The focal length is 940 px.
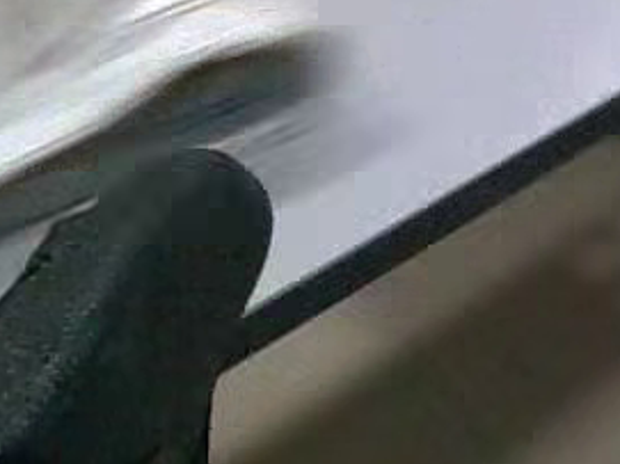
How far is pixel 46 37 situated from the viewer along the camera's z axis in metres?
0.361

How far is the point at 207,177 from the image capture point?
9.3 centimetres

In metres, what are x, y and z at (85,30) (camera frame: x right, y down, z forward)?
(-0.082, -0.075, 0.359)

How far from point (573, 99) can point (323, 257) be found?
0.113 meters

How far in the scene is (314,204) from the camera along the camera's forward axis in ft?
1.016

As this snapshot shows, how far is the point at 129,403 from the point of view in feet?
0.242

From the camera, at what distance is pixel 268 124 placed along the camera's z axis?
348 millimetres

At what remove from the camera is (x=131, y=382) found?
74 millimetres

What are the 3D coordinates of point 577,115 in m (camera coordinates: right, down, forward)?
(0.095, -0.041, 0.321)

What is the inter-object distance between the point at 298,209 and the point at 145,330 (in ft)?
0.765

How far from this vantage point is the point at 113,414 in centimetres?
7.2

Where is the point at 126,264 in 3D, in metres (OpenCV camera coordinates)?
(-0.014, 0.002, 0.076)

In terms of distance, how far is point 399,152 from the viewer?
324 millimetres

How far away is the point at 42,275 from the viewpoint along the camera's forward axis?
76 millimetres

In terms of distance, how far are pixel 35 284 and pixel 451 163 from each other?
0.250 meters
